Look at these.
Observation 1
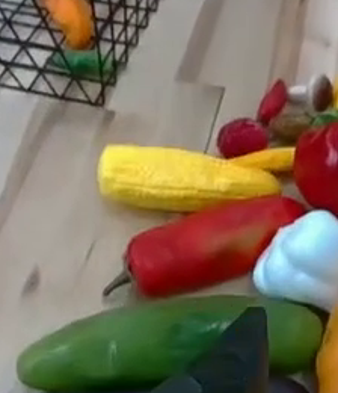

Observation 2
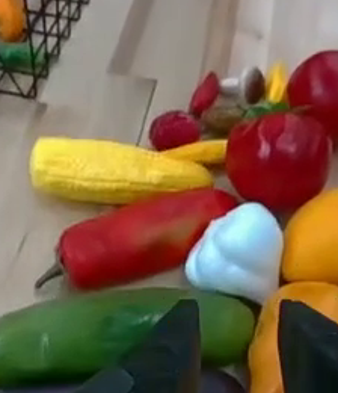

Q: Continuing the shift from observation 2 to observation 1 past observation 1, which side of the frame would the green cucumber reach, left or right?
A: right
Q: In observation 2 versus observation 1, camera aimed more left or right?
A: right
